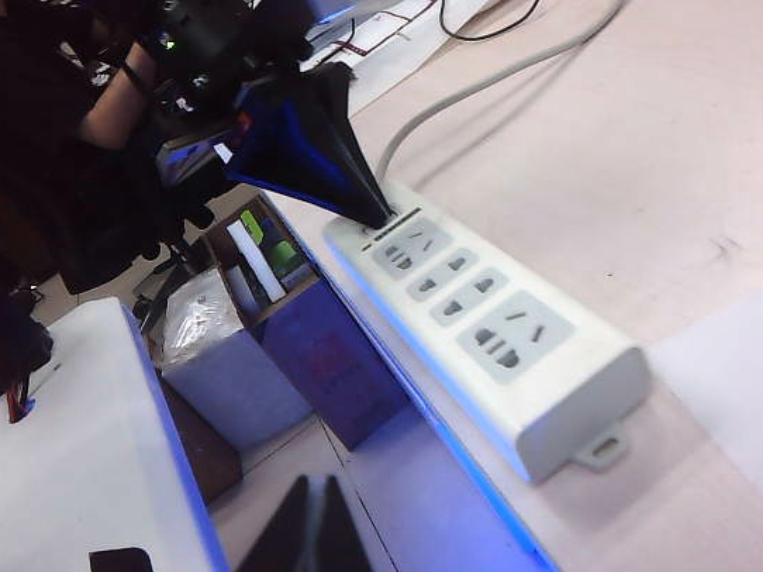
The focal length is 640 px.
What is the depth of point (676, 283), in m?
0.265
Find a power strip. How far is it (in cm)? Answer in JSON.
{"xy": [546, 378], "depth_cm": 21.3}
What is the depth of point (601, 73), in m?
0.427
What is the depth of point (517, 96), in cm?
45.8
